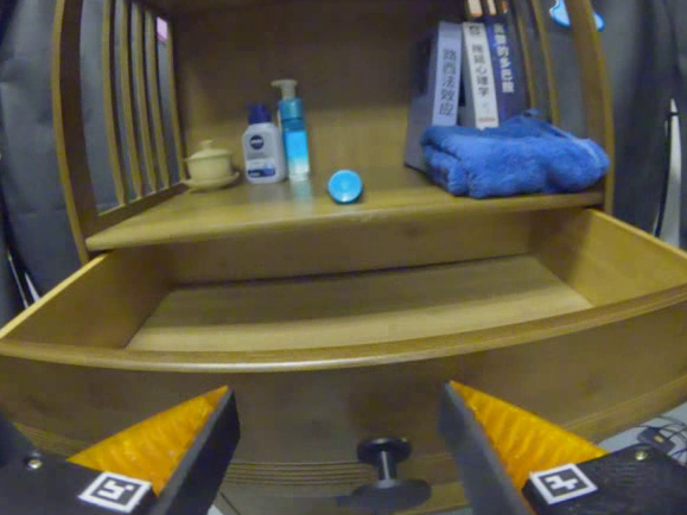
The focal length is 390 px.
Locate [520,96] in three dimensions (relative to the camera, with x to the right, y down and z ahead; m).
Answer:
(0.241, -0.249, 0.447)

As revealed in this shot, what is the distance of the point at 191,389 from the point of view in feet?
0.489

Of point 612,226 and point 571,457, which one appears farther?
point 612,226

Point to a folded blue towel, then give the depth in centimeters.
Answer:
(515, 157), 31.9 centimeters

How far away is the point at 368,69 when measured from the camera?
1.946 ft

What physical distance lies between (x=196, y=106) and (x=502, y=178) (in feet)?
1.774

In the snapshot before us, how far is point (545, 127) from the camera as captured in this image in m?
0.387

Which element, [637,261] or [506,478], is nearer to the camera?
[506,478]

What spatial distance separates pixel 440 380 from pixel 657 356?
0.465 ft

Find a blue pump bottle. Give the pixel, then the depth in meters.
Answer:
(291, 133), 0.555 meters

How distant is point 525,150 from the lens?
1.055 feet

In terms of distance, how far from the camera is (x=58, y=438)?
0.557ft

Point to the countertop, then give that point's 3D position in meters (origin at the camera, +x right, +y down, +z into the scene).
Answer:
(284, 214), at (-0.054, -0.045, 0.352)

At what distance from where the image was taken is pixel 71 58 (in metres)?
0.268

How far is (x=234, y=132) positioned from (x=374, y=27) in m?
0.326

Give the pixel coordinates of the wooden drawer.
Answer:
(354, 361)

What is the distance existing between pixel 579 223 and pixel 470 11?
486mm

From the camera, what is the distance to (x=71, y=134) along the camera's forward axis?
11.47 inches

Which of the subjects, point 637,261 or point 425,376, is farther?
point 637,261

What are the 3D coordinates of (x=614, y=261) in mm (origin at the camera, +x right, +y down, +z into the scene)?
(255, 6, 304)

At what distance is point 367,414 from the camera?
15.7 centimetres

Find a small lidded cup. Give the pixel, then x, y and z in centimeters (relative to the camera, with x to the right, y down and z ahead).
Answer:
(210,163), at (-19.7, -15.9, 53.7)
